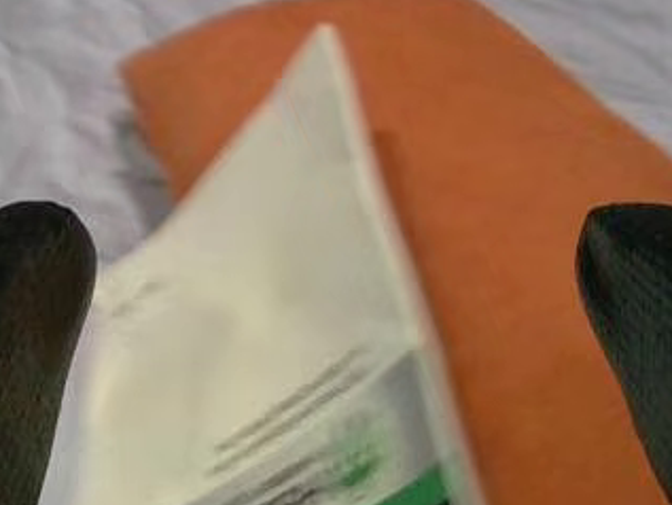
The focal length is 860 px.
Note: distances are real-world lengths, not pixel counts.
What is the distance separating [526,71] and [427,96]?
0.059 metres

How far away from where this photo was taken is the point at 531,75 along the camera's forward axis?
1.377ft

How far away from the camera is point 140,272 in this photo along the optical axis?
0.408 m

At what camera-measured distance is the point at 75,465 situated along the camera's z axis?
37.4 cm

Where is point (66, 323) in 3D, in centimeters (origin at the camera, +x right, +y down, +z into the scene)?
(-3.0, 0.8, 9.3)

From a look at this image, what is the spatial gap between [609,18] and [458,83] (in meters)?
0.250

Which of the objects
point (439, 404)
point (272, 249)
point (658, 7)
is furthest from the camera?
point (658, 7)

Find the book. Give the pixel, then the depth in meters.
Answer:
[242, 382], 0.313 meters

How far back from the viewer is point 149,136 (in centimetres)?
44.2

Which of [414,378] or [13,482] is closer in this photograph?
[13,482]

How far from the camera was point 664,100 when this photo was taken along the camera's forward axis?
1.768ft

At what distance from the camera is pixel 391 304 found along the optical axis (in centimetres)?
26.7

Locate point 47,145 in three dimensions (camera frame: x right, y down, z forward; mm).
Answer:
(-185, -68, 533)

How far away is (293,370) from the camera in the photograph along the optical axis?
29.3cm

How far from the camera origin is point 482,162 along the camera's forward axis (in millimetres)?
355

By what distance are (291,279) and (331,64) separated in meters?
0.083

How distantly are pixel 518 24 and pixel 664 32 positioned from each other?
3.85 inches

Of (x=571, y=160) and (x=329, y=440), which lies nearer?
(x=329, y=440)
